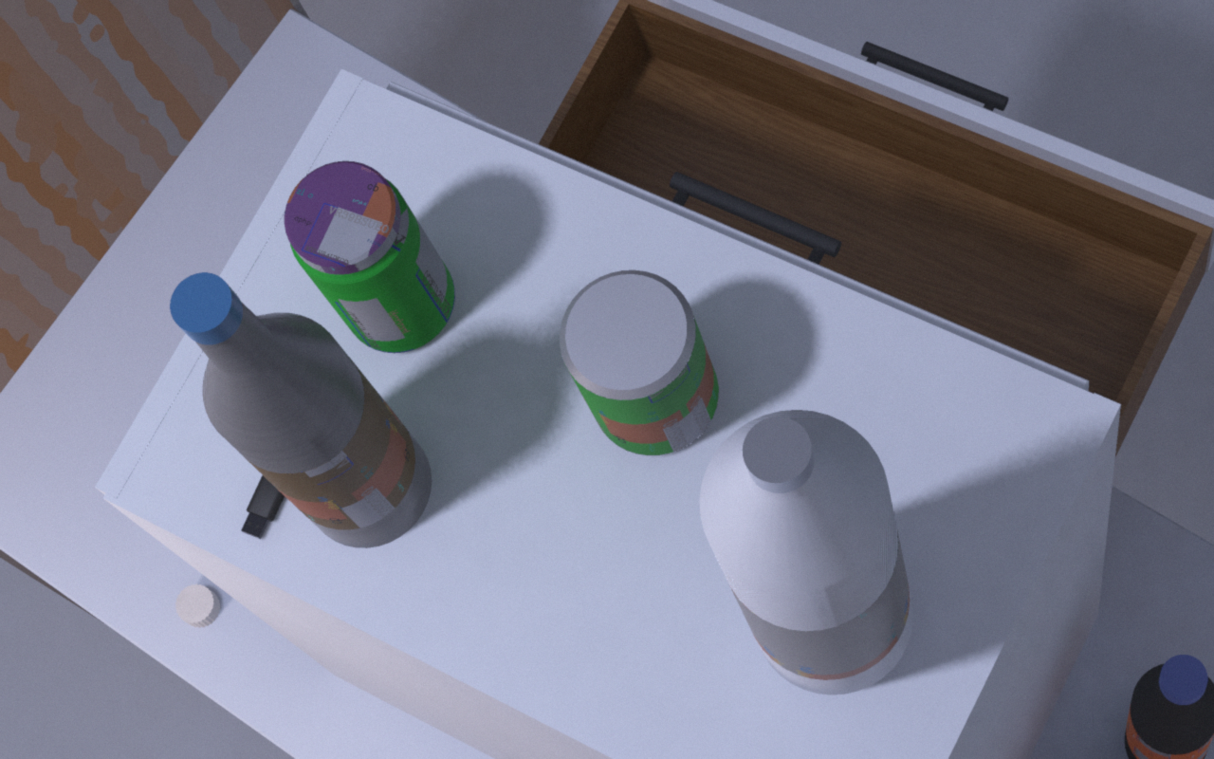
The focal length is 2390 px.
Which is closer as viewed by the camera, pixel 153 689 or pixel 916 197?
pixel 916 197

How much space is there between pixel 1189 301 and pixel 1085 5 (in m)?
1.269

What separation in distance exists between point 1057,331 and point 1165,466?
1031 mm

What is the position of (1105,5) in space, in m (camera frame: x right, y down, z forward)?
(0.606, -0.455, 2.908)

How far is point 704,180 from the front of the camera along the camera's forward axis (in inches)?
71.70

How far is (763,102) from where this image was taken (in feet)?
6.017

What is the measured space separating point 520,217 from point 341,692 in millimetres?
589

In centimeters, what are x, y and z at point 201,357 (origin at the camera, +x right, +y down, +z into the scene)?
(-24.4, -1.3, 143.8)

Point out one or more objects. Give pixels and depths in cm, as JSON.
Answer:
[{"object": "bottle", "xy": [1171, 712], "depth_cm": 158.9}]

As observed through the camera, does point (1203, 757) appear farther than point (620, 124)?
No

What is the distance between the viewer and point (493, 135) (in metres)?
1.474

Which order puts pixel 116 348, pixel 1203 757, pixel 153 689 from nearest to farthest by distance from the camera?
pixel 1203 757, pixel 116 348, pixel 153 689

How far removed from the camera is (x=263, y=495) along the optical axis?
4.571 ft

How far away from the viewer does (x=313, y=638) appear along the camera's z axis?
1620 mm

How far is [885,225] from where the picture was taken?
178.5 centimetres

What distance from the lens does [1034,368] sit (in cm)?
134.9

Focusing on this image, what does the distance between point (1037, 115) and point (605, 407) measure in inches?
66.88

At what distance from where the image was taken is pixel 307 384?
119.0 centimetres
